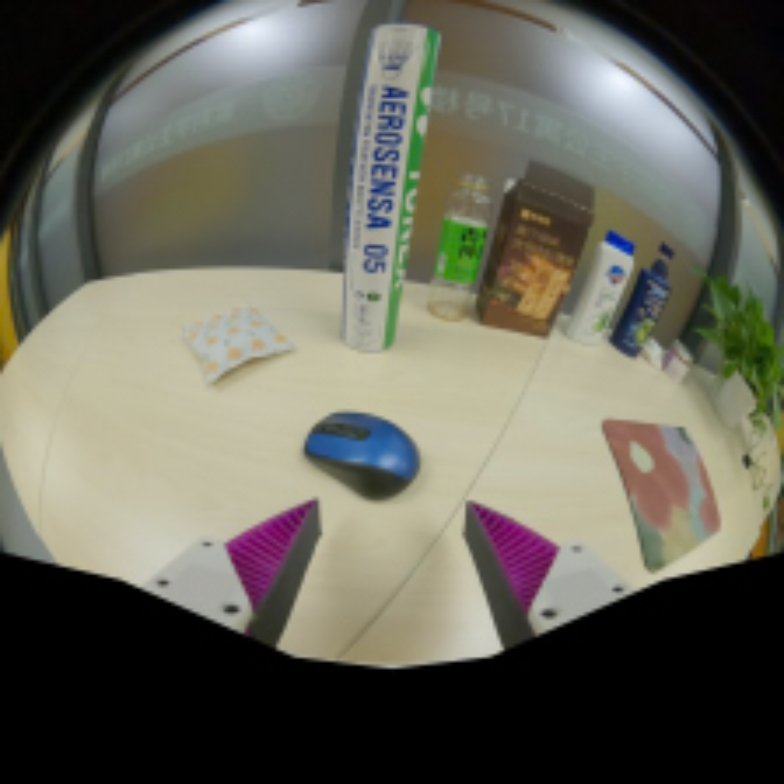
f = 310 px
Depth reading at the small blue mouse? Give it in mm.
About 214 mm.
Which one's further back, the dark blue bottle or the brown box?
The dark blue bottle.
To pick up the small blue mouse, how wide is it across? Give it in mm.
About 53 mm.
